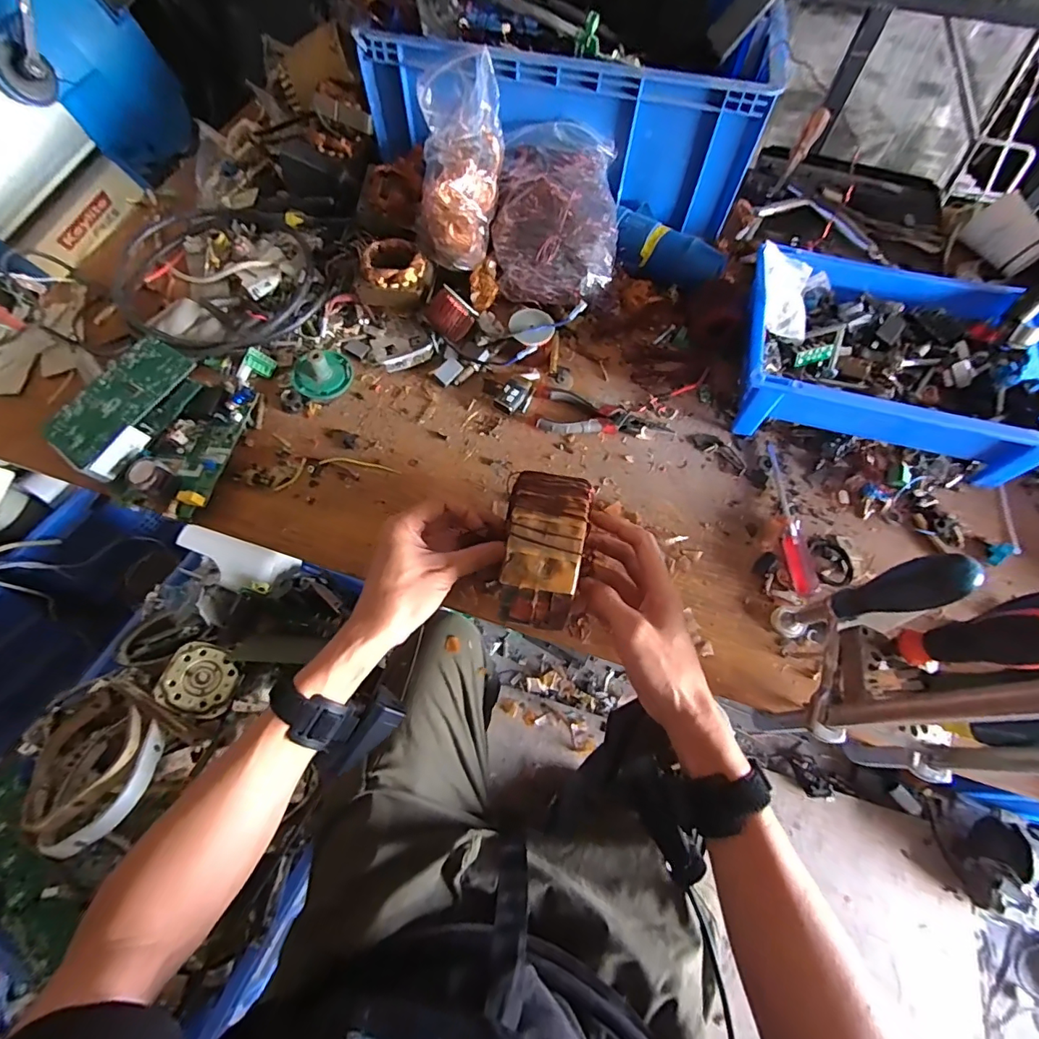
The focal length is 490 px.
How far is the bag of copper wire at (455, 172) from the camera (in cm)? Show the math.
Edges: (462, 50), (465, 271)
Real span across the line of sight ≈ 25.6 cm
Span in pixels = √((465 - 462)² + (271 - 50)²) = 221 px
Depth = focal length · real span / span in pixels = 490 · 25.6 / 221 = 56.8 cm
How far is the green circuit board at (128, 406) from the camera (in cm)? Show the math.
Edges: (67, 462), (179, 351)
Real span across the line of sight ≈ 16.4 cm
Span in pixels = √((179 - 67)² + (462 - 351)²) = 158 px
Depth = focal length · real span / span in pixels = 490 · 16.4 / 158 = 50.9 cm
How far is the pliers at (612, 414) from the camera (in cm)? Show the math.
Edges: (547, 399), (666, 424)
Real span across the line of sight ≈ 13.7 cm
Span in pixels = √((666 - 547)² + (424 - 399)²) = 122 px
Depth = focal length · real span / span in pixels = 490 · 13.7 / 122 = 55.0 cm
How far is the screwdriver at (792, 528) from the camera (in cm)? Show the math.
Edges: (764, 443), (812, 595)
Real span across the line of sight ≈ 16.3 cm
Span in pixels = √((812 - 764)² + (595 - 443)²) = 159 px
Depth = focal length · real span / span in pixels = 490 · 16.3 / 159 = 50.2 cm
